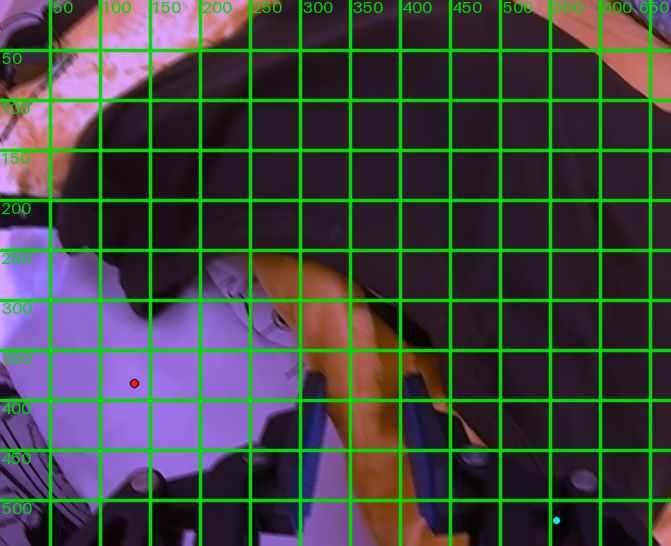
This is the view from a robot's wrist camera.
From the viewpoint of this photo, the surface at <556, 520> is 0.056 m away.
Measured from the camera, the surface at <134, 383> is 0.194 m away.
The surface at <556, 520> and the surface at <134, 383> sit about 0.220 m from each other.
